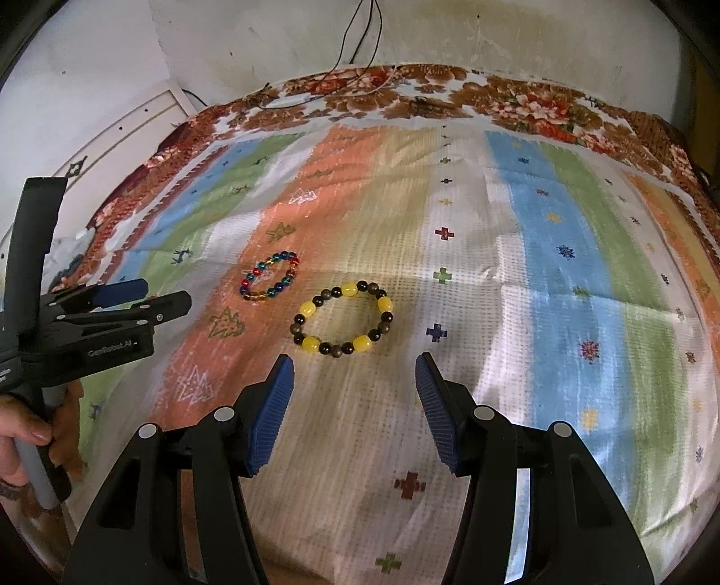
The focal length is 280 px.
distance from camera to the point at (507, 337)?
19.3 cm
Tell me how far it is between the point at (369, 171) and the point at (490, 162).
19.0 cm
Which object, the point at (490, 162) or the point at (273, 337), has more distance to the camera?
the point at (490, 162)
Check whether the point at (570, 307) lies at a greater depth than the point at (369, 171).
no
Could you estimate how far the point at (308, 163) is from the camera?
42.2 cm
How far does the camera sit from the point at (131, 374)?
21.4 cm
